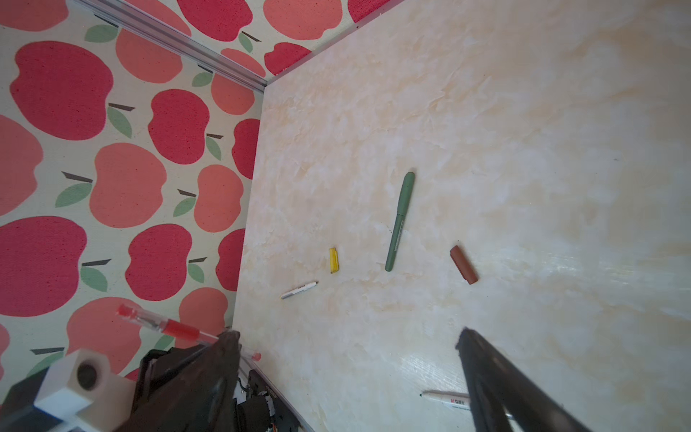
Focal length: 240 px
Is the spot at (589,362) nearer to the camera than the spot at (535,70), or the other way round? Going with the spot at (589,362).
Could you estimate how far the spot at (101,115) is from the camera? 544 mm or so.
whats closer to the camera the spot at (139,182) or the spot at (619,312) the spot at (619,312)
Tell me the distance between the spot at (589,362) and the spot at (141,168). 846 mm or so.
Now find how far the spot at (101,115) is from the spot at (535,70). Looks like 813 mm.
